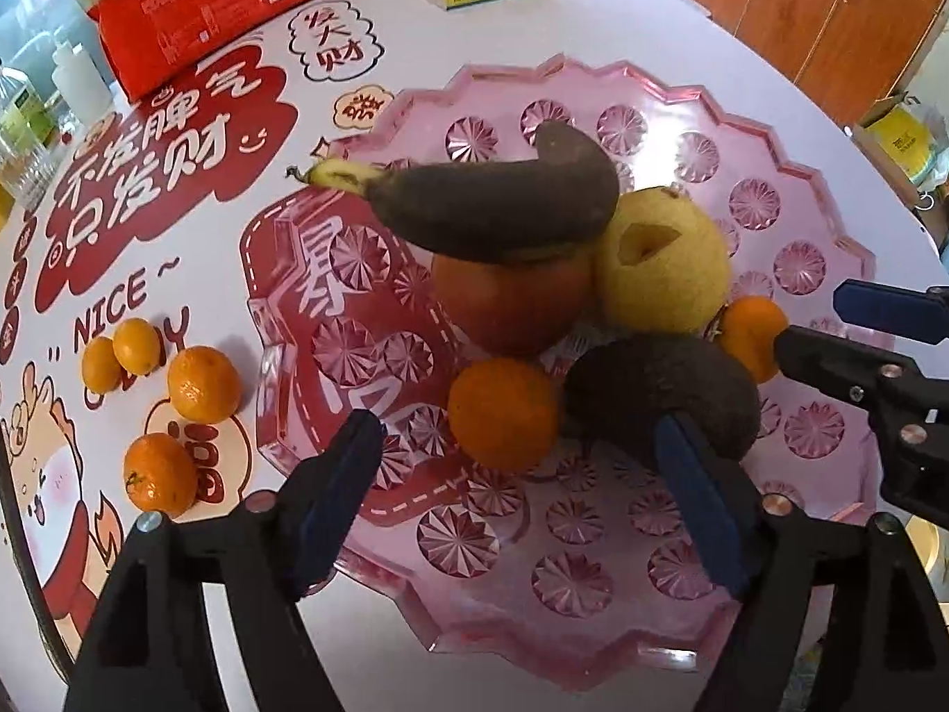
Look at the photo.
Find the distance between the dark avocado at pixel column 663, row 390 and the yellow pear at pixel column 663, row 269. I need it in centimetres. Looks like 5 centimeters.
Do you know how wide the mandarin at pixel column 503, row 415 is? I need it in centimetres. Just about 4 centimeters.
I'm wondering how far the pink scalloped plastic tray at pixel column 829, row 224 is from the blackened banana at pixel column 496, row 206. I need it in centimetres. Somewhere around 18 centimeters.
From the camera's point of view, which is nearer: the red apple at pixel column 510, row 300 or the white table at pixel column 656, row 15? That's the red apple.
